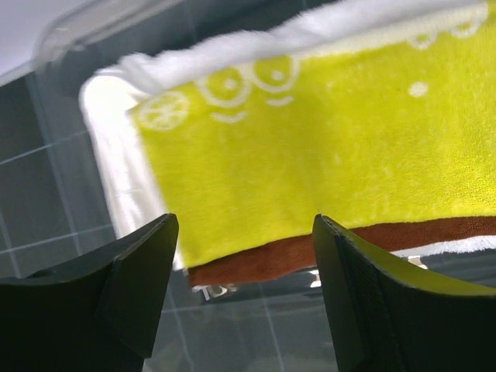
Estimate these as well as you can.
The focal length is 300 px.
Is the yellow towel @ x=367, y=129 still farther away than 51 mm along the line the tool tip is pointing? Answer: Yes
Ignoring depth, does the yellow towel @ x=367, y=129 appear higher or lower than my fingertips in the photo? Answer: Higher
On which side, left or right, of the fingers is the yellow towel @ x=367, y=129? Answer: Right
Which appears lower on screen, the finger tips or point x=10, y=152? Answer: The finger tips
